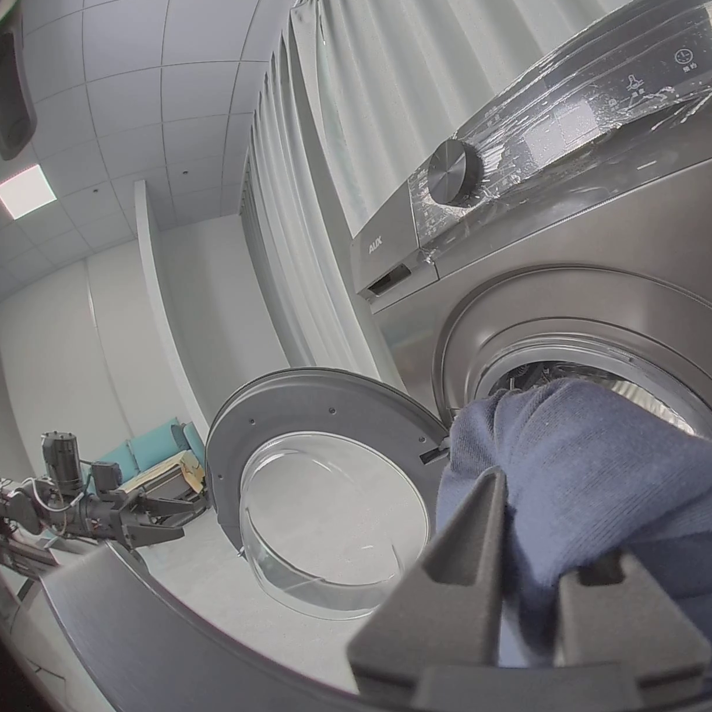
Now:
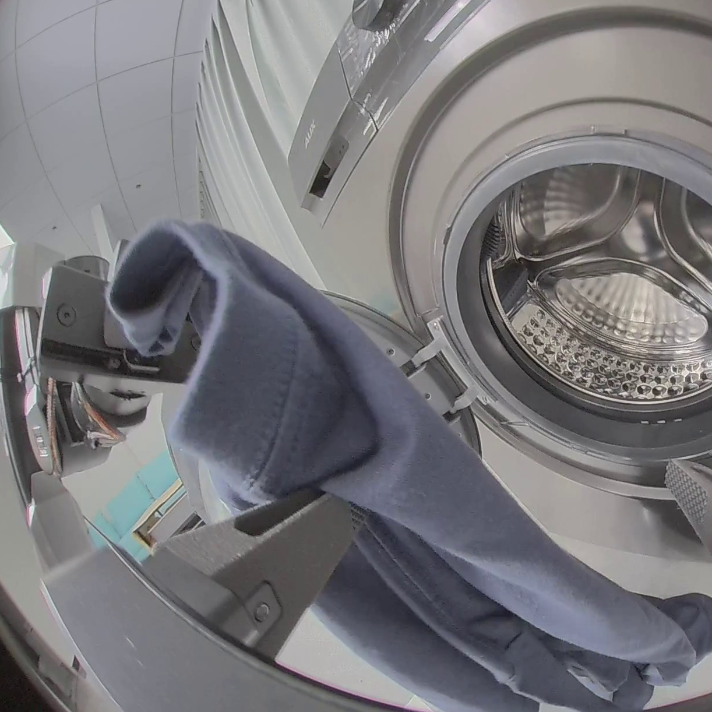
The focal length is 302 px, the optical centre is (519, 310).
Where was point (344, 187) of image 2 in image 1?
[401, 300]
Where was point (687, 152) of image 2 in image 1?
[670, 382]
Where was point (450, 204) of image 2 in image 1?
[489, 350]
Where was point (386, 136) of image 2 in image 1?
[445, 286]
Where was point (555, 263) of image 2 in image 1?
hidden
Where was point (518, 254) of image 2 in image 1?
hidden
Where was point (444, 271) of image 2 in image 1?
[477, 393]
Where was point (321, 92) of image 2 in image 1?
[390, 219]
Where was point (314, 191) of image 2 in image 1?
[373, 289]
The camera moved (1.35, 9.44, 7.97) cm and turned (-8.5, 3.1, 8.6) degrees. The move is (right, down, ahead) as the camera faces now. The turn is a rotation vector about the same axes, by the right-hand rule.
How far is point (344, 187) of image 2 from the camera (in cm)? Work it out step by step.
In image 1: (401, 300)
Lens distortion: too large to triangulate
Estimated depth ≈ 29.6 cm
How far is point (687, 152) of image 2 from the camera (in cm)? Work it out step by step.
In image 1: (670, 382)
Lens distortion: too large to triangulate
Estimated depth ≈ 14.5 cm
